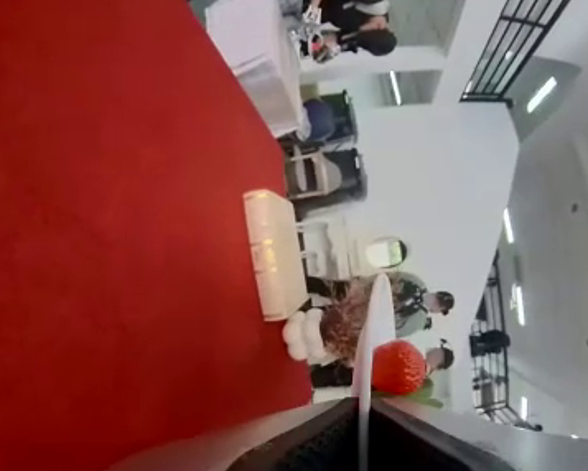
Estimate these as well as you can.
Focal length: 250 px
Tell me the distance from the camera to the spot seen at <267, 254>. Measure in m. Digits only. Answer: 0.41
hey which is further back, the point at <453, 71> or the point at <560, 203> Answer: point at <560, 203>
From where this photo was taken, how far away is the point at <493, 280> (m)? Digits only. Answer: 4.14
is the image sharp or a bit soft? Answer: It's a bit soft and blurry, with little fine detail in the background.
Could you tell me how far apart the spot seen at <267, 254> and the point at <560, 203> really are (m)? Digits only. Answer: 6.35
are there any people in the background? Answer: Yes, there are several people in the background.
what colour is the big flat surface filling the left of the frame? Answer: It's red.
